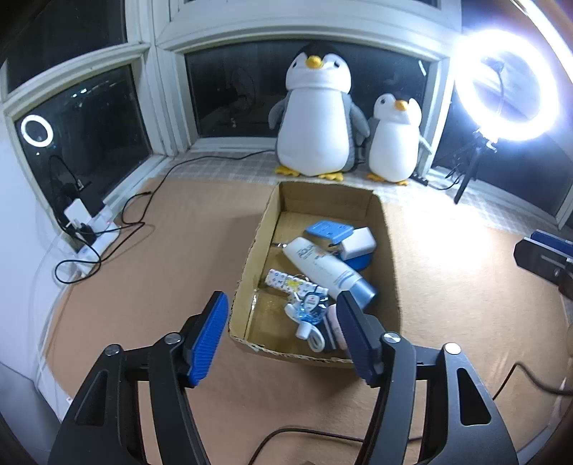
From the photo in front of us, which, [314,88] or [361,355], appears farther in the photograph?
[314,88]

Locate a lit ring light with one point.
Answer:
(509,86)

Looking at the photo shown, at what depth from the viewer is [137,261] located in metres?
0.319

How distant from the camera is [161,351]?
0.064m

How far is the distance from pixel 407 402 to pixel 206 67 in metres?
0.686

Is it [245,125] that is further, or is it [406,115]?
[245,125]

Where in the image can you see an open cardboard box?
[387,251]

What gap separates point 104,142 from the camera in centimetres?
37.0

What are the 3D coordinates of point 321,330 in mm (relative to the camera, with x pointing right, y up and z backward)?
(42, -101, -223)

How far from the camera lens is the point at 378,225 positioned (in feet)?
0.996

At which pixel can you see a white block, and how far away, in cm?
(358,241), 28.4 cm

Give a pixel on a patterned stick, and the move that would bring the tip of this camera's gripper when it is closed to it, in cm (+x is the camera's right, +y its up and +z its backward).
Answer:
[283,281], offset (0.1, -2.0, -14.4)

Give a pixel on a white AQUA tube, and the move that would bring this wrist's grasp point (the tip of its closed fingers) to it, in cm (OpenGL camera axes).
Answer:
(322, 265), offset (5.1, 0.0, -14.5)

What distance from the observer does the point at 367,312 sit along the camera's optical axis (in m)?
0.253

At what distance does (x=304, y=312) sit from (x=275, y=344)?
0.052 metres

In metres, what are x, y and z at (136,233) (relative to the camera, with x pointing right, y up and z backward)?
(-0.288, 0.010, -0.365)

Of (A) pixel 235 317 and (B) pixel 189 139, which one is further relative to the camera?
(B) pixel 189 139

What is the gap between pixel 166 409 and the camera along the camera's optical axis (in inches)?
1.58

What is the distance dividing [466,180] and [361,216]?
0.324 m

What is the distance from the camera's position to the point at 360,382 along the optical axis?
0.655 feet

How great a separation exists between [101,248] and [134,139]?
336 millimetres

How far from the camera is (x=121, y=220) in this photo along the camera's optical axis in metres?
0.390
